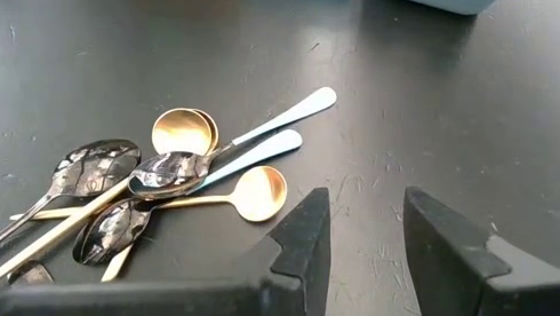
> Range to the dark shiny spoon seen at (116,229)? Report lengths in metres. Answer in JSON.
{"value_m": 0.235}
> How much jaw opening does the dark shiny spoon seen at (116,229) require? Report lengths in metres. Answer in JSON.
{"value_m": 0.027}
